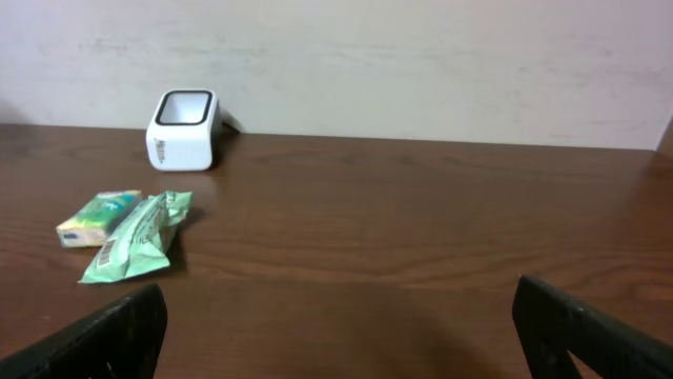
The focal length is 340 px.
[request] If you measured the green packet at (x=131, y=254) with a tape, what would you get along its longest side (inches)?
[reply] The overall length of the green packet at (x=131, y=254) works out to 4.0 inches.
